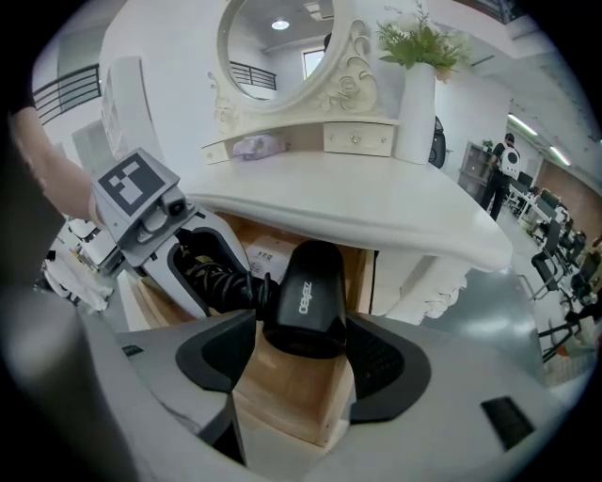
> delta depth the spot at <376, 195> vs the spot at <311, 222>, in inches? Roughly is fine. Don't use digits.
one inch
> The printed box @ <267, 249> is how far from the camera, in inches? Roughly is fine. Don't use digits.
eleven inches
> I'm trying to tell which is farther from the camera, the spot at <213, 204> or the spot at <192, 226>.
the spot at <213, 204>
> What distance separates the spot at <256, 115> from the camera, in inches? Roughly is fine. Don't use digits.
sixteen inches
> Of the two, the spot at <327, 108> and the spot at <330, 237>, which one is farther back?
the spot at <327, 108>
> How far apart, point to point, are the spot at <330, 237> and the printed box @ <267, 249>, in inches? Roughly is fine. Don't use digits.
seven inches
